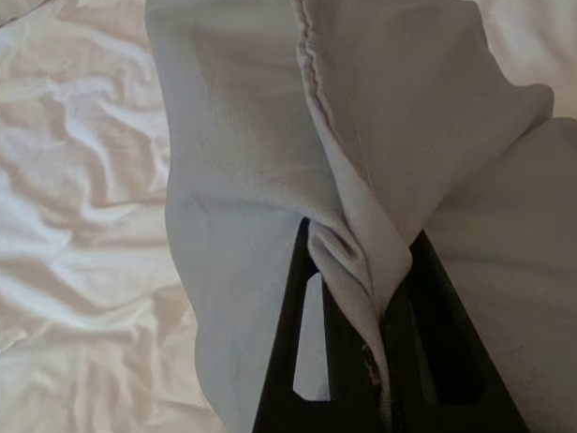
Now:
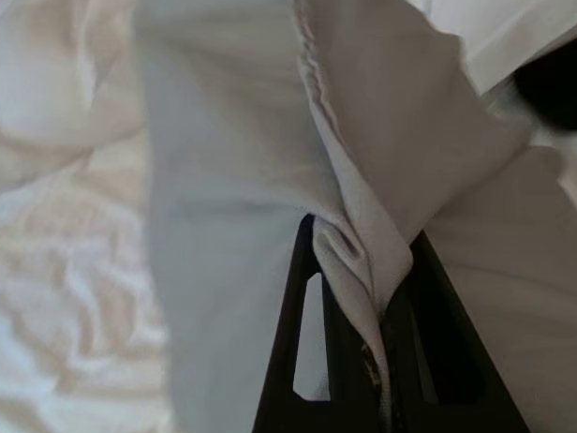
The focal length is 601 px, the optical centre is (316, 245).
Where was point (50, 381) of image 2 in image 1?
[62, 236]
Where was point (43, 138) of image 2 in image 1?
out of view
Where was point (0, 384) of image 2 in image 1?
[4, 243]
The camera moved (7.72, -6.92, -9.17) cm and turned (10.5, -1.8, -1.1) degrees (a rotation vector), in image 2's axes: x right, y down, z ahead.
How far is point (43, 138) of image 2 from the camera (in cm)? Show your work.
Same point in image 1: out of view, so can't triangulate
Depth by eye ≈ 110.8 cm
